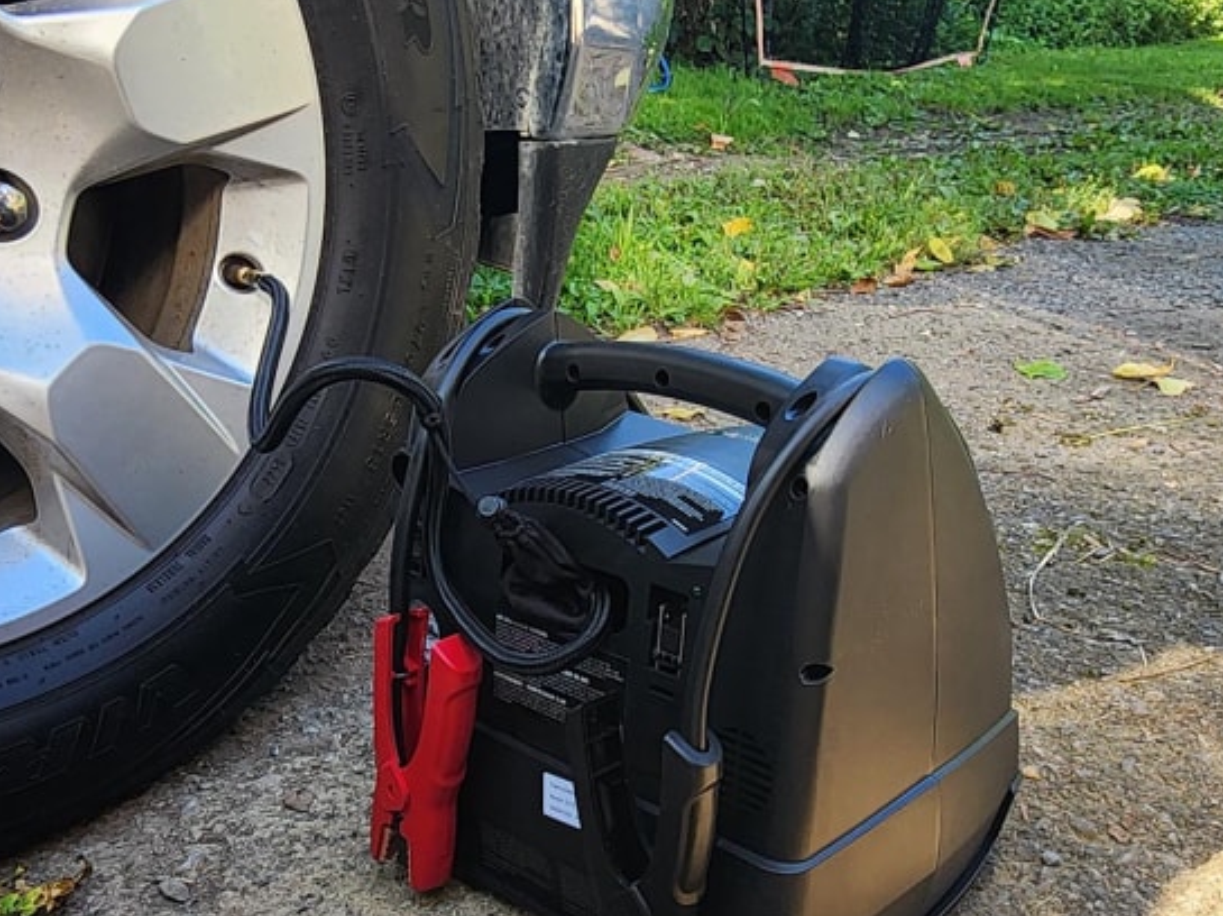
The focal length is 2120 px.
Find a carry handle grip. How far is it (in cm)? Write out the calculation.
Location: (663, 376)
Endpoints: (537, 362), (793, 391)
Span in pixels = √((793 - 537)² + (391 - 362)²) = 258 px
True span ≈ 11.3 cm
Distance from the camera = focal length · true span / span in pixels = 2120 · 11.3 / 258 = 92.9 cm
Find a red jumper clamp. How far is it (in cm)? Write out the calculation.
Location: (420, 744)
Endpoints: (416, 890), (425, 607)
Span in pixels = √((425 - 416)² + (890 - 607)²) = 283 px
True span ≈ 12.8 cm
Distance from the camera = focal length · true span / span in pixels = 2120 · 12.8 / 283 = 95.9 cm
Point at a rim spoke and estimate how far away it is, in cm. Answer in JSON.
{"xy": [95, 418], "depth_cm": 102.0}
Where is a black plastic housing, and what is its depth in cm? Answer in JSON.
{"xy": [791, 665], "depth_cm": 85.7}
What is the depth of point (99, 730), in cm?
101.3
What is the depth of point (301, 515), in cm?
107.6
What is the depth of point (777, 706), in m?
0.86
